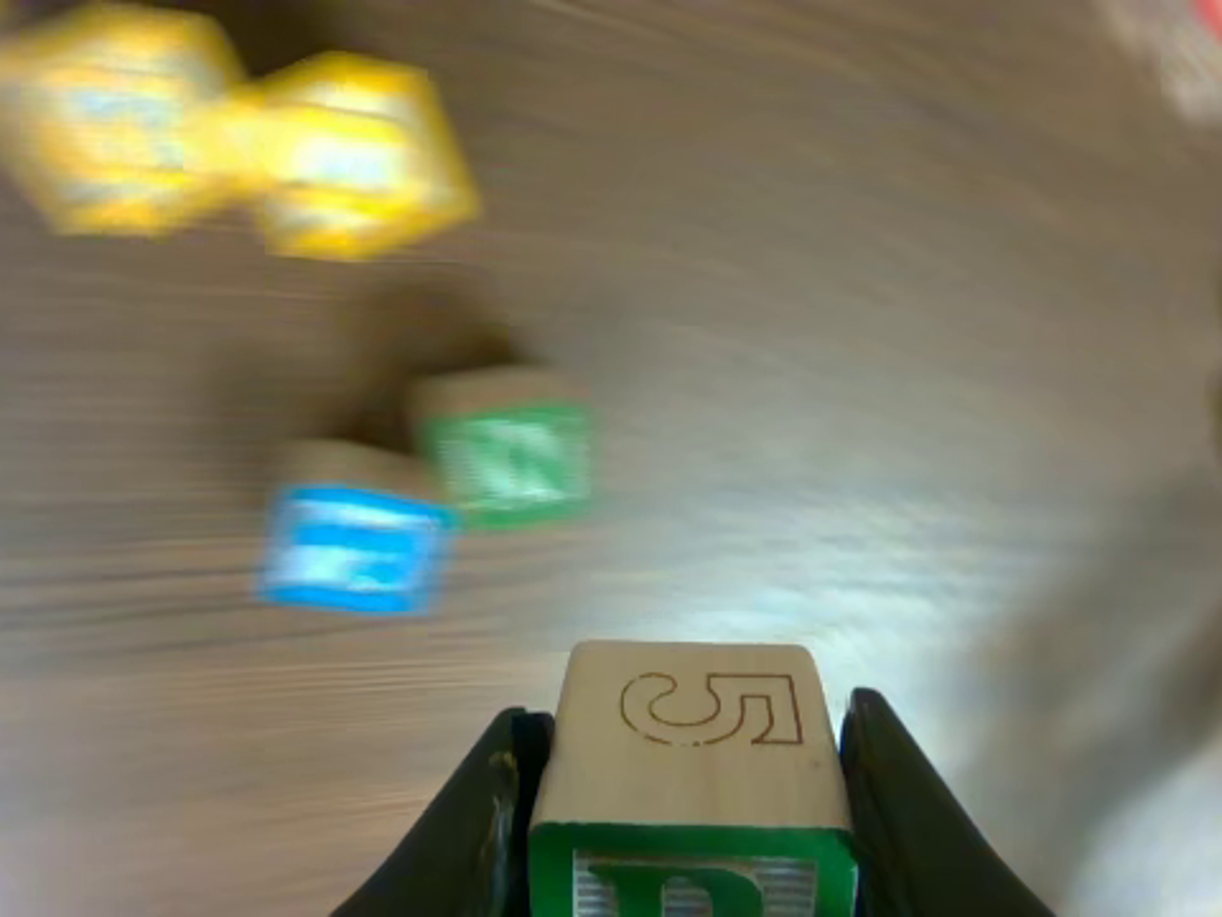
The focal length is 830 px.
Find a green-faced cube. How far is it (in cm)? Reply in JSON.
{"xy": [505, 419], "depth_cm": 19.3}
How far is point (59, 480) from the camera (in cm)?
19.0
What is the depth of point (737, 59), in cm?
21.2
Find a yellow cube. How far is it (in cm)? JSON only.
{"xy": [362, 187], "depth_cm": 16.4}
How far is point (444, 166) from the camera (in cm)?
19.6
